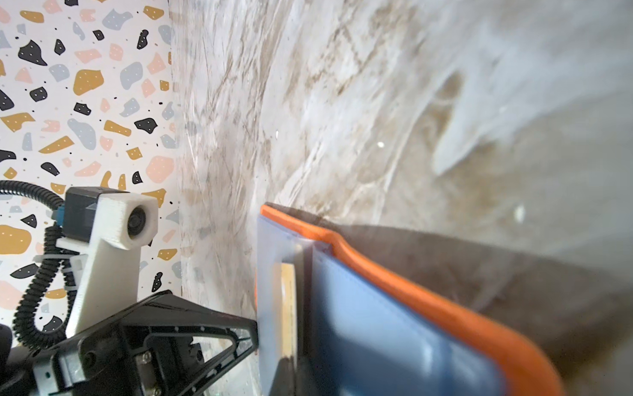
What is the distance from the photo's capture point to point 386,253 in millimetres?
87

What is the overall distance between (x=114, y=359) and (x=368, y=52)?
0.19m

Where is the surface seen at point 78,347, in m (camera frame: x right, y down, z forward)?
(-0.122, 0.072, 0.136)

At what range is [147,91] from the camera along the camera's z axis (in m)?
0.62

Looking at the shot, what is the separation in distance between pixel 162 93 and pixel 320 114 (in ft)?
2.13

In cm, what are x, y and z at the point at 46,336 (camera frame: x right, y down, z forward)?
(-17.1, 8.2, 16.7)

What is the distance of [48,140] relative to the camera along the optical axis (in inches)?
20.95

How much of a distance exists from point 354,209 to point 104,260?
166 millimetres

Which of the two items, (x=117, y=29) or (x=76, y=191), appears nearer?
(x=76, y=191)

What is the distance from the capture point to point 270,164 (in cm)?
15.9

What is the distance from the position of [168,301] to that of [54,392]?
0.224 ft

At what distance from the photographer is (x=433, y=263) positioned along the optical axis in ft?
0.24

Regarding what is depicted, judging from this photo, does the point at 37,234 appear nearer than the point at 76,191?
No

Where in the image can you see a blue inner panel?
(402, 354)

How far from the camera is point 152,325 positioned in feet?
0.53

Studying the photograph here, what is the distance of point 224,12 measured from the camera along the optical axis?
9.01 inches

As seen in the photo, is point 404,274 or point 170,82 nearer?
point 404,274

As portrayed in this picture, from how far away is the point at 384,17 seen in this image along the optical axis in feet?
0.28
